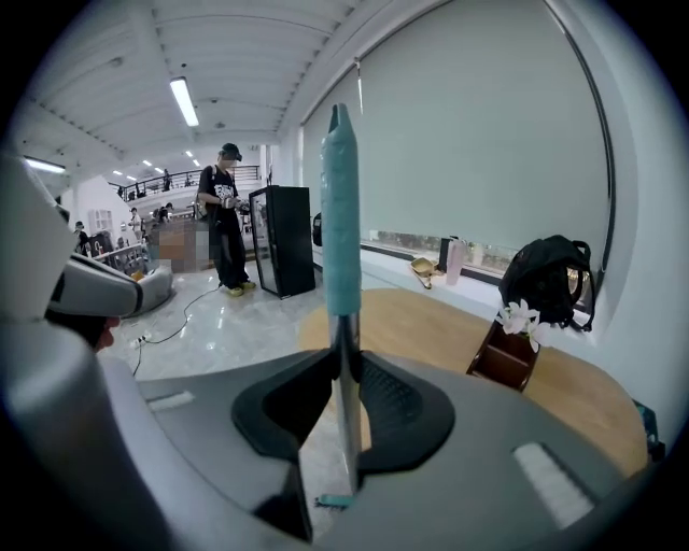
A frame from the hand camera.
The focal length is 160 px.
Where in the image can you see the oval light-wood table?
(453, 329)

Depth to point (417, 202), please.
Approximately 40.4 in.

